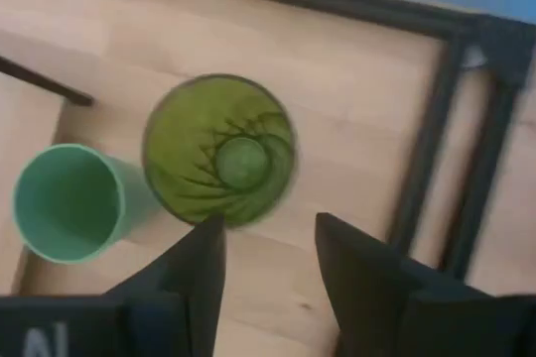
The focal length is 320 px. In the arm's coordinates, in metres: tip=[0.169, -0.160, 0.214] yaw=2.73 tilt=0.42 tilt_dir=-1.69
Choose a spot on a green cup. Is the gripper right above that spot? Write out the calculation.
Green cup: at (70, 201)
Going straight down, the gripper lands at: (280, 207)
Offset right in the picture ≈ -0.186 m
Offset up in the picture ≈ 0.007 m
Picture right, in the arm's axes = (cos(yaw), sin(yaw)) = (cos(2.73), sin(2.73)) = (-0.916, 0.400)
Picture up, in the arm's axes = (-sin(yaw), cos(yaw)) = (-0.400, -0.916)
Move = offset right × picture right + offset up × picture up = -0.186 × (-0.916, 0.400) + 0.007 × (-0.400, -0.916) = (0.168, -0.081) m
New position = tip + move = (0.169, -0.160) + (0.168, -0.081) = (0.337, -0.241) m
Distance to move = √(0.168² + (-0.081)²) = 0.187 m
Lined up (within 0.02 m)? 0.187 ≥ 0.02, so no
